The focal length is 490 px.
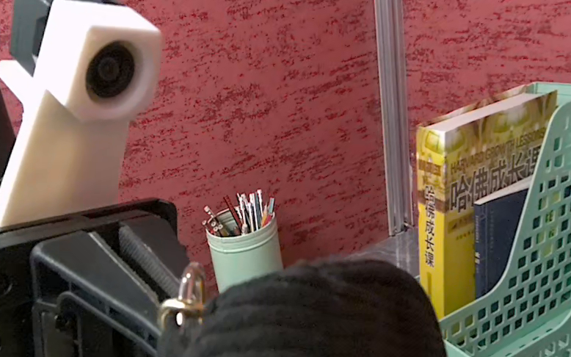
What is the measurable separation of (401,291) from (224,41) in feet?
2.363

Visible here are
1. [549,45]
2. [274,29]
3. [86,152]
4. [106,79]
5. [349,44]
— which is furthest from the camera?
[349,44]

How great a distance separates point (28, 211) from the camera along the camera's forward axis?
0.571 ft

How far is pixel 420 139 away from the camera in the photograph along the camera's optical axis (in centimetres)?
57.0

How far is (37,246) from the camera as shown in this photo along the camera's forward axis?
152 mm

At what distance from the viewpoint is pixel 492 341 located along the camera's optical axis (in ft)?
2.035

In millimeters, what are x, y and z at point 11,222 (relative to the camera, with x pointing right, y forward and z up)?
(-102, 171, -15)

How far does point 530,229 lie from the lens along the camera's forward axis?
602mm

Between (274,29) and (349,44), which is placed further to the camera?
(349,44)

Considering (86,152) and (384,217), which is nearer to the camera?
(86,152)

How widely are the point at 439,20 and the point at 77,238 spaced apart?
76.9cm

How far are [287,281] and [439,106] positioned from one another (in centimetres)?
84.1

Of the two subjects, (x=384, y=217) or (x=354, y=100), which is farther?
(x=384, y=217)

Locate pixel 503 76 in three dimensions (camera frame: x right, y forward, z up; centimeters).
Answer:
(29.8, 75.3, 12.9)

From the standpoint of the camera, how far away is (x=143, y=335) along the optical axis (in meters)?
0.144

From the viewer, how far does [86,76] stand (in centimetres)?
15.1

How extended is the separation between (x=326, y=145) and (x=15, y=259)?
0.779 meters

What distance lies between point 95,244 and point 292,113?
71.4 centimetres

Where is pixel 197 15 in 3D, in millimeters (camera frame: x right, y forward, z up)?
(-136, 747, 223)

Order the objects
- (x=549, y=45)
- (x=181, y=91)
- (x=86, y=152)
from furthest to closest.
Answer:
(x=181, y=91)
(x=549, y=45)
(x=86, y=152)

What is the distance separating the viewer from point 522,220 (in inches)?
23.25

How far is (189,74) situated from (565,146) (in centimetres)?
49.8

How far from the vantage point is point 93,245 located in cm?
16.0
